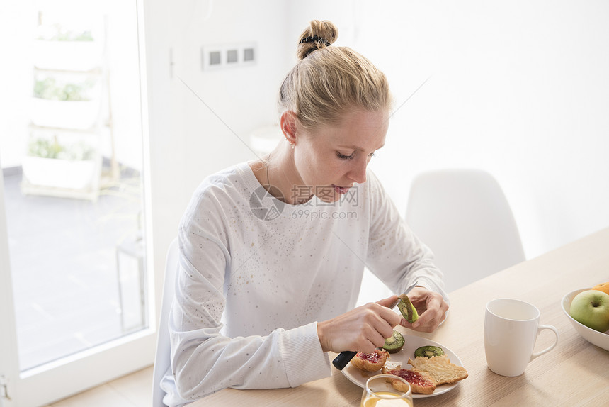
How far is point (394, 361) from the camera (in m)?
1.007
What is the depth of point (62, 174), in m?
2.018
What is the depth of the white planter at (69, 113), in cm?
200.0
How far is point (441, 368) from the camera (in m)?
0.944
